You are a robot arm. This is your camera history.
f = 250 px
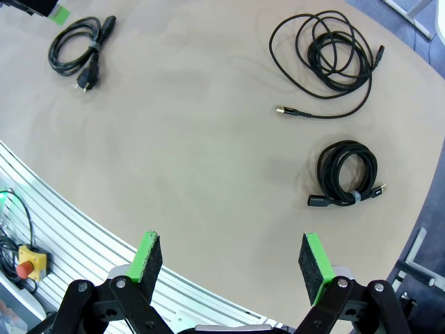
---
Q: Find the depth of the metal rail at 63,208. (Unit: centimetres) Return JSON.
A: {"answer_cm": 53.5}
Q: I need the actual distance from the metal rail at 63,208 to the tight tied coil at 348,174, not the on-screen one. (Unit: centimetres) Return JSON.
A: {"answer_cm": 63.0}
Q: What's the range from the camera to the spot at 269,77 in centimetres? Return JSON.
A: {"answer_cm": 38.4}
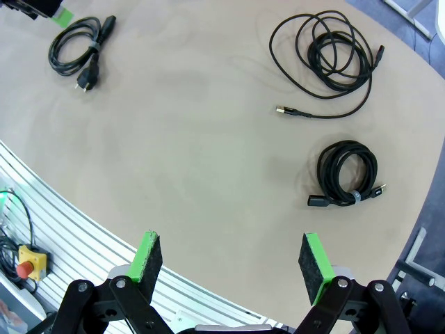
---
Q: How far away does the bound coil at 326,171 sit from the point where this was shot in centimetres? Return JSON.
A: {"answer_cm": 36.5}
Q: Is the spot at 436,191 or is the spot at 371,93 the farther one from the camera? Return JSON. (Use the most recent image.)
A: {"answer": "spot at 436,191"}
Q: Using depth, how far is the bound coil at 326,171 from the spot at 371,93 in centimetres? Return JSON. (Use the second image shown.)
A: {"answer_cm": 17.4}
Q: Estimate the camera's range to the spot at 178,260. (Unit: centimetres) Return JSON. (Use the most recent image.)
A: {"answer_cm": 38.4}
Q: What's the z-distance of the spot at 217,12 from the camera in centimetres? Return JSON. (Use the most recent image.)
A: {"answer_cm": 38.7}
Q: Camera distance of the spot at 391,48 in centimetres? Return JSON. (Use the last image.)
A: {"answer_cm": 37.7}
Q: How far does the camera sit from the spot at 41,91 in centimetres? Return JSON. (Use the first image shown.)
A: {"answer_cm": 39.6}
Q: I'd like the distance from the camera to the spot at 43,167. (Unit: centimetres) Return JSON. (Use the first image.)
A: {"answer_cm": 39.4}
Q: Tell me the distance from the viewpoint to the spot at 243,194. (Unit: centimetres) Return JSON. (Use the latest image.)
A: {"answer_cm": 38.2}
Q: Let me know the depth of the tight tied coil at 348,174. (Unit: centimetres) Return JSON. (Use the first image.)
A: {"answer_cm": 37.8}
